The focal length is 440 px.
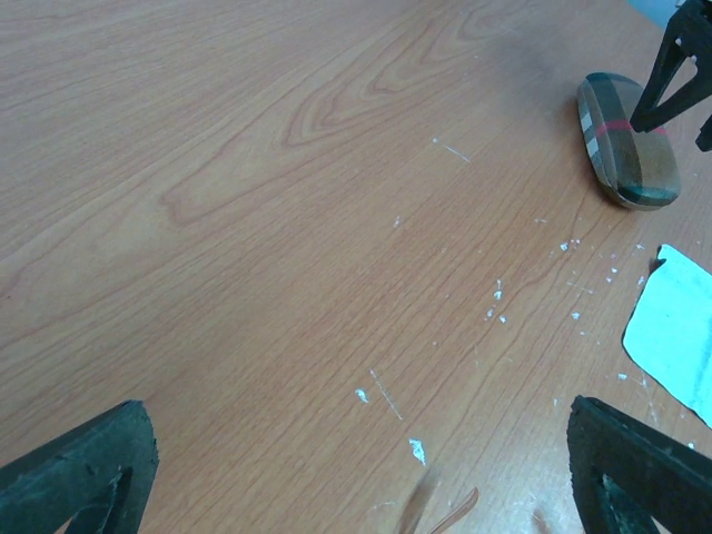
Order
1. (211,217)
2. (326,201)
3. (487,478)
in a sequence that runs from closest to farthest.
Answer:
(487,478)
(211,217)
(326,201)

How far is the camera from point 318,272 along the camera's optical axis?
24.7 centimetres

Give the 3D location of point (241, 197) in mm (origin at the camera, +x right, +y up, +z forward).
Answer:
(-65, 42, 255)

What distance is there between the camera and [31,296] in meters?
0.196

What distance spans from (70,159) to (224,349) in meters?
0.136

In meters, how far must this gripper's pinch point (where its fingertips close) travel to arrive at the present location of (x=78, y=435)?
0.053

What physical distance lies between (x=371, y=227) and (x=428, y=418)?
11.8 cm

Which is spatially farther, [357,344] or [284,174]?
[284,174]

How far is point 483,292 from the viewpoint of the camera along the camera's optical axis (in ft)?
0.905

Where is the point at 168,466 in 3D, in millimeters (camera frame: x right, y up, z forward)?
(-77, -83, 181)

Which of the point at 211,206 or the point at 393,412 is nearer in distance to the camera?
the point at 393,412

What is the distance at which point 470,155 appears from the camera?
13.25 inches

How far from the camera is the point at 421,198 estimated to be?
298mm

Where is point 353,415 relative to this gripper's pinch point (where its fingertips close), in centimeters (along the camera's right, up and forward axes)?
(-0.1, -3.8, 11.9)

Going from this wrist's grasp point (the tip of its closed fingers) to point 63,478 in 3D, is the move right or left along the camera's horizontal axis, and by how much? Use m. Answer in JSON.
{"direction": "left", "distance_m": 0.047}

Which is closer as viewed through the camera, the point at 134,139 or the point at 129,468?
the point at 129,468

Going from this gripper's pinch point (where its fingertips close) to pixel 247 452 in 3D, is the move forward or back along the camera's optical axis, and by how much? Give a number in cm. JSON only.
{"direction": "forward", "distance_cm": 9.7}

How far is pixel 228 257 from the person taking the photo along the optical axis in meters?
0.235

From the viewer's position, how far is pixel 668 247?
14.04 inches

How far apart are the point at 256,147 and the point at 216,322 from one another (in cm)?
12.0

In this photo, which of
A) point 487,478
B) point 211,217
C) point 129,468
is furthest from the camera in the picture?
point 211,217

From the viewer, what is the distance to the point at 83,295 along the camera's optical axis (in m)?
0.203

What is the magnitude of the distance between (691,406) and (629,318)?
0.065 metres

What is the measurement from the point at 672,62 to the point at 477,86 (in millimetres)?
142

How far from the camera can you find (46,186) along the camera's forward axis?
223 millimetres

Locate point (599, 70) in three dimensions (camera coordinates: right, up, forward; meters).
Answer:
(0.272, 0.218, 0.475)

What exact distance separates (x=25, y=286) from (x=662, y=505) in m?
0.238
